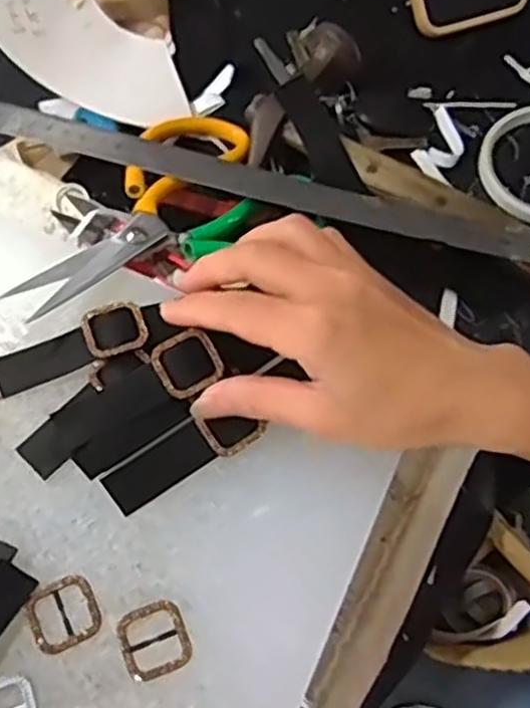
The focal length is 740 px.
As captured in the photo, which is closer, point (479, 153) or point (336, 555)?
point (336, 555)

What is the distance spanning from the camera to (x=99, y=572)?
12.38 inches

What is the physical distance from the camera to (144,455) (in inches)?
12.89

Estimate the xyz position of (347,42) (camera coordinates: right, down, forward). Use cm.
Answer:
(4.9, -18.2, 44.8)

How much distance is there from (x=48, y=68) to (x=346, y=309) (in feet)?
0.824

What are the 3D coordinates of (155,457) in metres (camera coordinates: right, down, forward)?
(-0.049, 0.047, 0.329)

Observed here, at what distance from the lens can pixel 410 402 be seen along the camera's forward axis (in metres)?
0.290

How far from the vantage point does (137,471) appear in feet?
1.071

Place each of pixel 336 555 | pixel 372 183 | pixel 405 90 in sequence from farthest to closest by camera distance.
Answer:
pixel 405 90 → pixel 372 183 → pixel 336 555

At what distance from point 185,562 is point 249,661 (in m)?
0.050

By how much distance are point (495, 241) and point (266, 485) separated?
194 mm

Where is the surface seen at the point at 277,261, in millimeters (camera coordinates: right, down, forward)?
(5, -38, 310)

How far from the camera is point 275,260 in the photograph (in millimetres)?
311

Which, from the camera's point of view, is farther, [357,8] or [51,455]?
[357,8]

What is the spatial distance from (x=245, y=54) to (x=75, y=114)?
0.416ft

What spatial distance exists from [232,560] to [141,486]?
5.2 centimetres

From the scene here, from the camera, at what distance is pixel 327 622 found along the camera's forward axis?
1.028 feet

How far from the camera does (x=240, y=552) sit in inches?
12.57

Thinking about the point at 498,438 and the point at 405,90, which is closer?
the point at 498,438

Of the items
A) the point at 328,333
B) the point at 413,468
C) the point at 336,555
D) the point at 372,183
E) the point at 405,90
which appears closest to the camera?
the point at 328,333

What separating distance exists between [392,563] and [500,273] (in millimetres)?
182

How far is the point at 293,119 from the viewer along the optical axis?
44.2cm

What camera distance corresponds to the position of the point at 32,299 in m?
0.365
